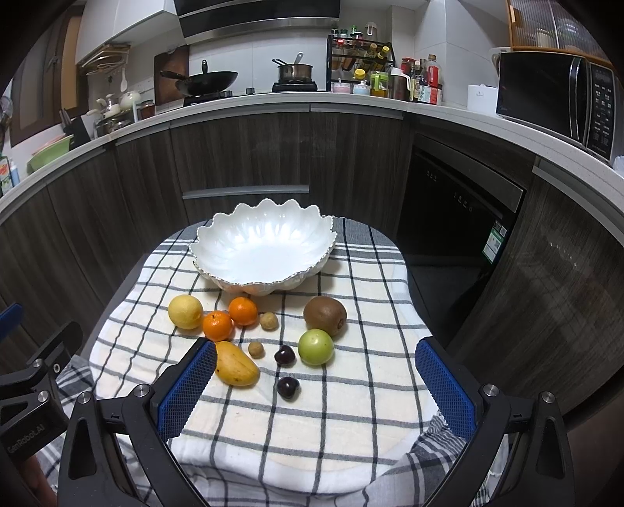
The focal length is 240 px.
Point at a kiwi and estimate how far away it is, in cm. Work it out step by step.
Pixel: (326, 314)
Endpoints: (305, 306), (345, 322)
Apparent size = √((345 − 305)² + (322 − 306)²) = 43 px
True size ≈ 6.1 cm
Depth = focal length × true size / apparent size = 240 × 6.1 / 43 = 34.0 cm
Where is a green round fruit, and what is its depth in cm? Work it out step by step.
Pixel: (315, 347)
Endpoints: (315, 328), (315, 365)
Apparent size = 365 − 328 = 37 px
True size ≈ 4.8 cm
Depth = focal length × true size / apparent size = 240 × 4.8 / 37 = 31.1 cm
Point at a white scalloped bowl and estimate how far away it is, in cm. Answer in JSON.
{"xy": [263, 249], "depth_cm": 50.5}
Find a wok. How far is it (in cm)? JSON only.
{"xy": [202, 83], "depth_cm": 76.4}
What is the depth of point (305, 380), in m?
0.289
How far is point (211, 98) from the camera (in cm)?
84.4
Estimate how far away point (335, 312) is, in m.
0.325
